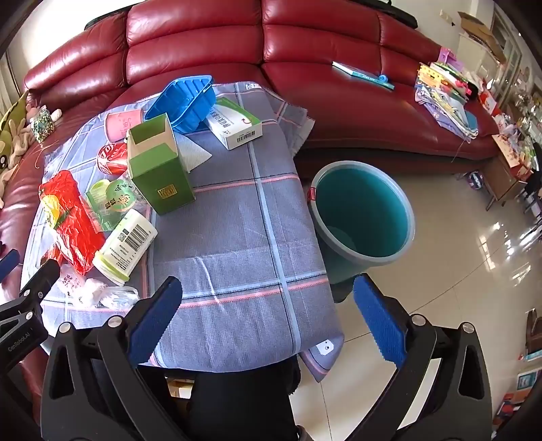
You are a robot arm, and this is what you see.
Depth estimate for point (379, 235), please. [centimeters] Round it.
About 47 centimeters
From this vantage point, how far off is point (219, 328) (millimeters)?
About 207 millimeters
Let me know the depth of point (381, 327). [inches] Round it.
About 3 inches
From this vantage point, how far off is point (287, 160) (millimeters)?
About 340 millimeters
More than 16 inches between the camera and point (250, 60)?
Yep
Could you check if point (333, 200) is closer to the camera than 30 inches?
Yep
